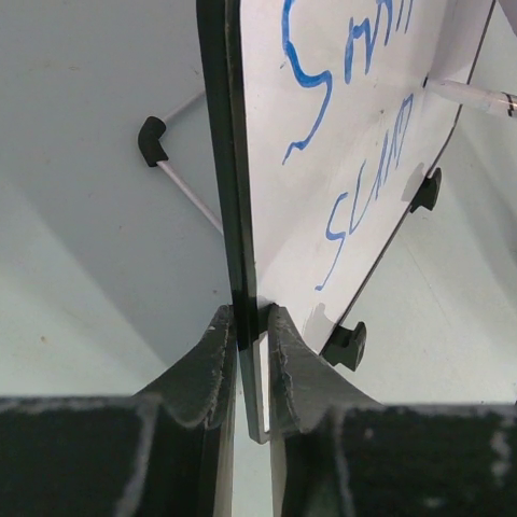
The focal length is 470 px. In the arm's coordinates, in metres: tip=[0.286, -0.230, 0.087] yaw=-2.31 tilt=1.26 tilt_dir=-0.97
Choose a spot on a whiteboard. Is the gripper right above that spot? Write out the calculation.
Whiteboard: at (347, 126)
Going straight down, the gripper lands at: (152, 348)
Error right in the picture ≈ 0.015 m
Error up in the picture ≈ 0.059 m
Picture right, in the arm's axes = (cos(yaw), sin(yaw)) = (cos(-2.31), sin(-2.31)) = (-0.674, -0.739)
Picture up, in the arm's axes = (-sin(yaw), cos(yaw)) = (0.739, -0.674)
Move = error right · picture right + error up · picture up = 0.015 · (-0.674, -0.739) + 0.059 · (0.739, -0.674) = (0.033, -0.051) m
Goal = tip + move = (0.286, -0.230) + (0.033, -0.051) = (0.319, -0.281) m
Distance to move = √(0.033² + (-0.051)²) = 0.061 m
Lined up (within 0.02 m)? 0.061 ≥ 0.02, so no
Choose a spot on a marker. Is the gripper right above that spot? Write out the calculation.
Marker: at (497, 102)
Going straight down, the gripper lands at: (152, 348)
Error right in the picture ≈ 0.109 m
Error up in the picture ≈ 0.105 m
Picture right, in the arm's axes = (cos(yaw), sin(yaw)) = (cos(-2.31), sin(-2.31)) = (-0.674, -0.739)
Picture up, in the arm's axes = (-sin(yaw), cos(yaw)) = (0.739, -0.674)
Move = error right · picture right + error up · picture up = 0.109 · (-0.674, -0.739) + 0.105 · (0.739, -0.674) = (0.004, -0.151) m
Goal = tip + move = (0.286, -0.230) + (0.004, -0.151) = (0.290, -0.381) m
Distance to move = √(0.004² + (-0.151)²) = 0.151 m
Lined up (within 0.02 m)? 0.151 ≥ 0.02, so no
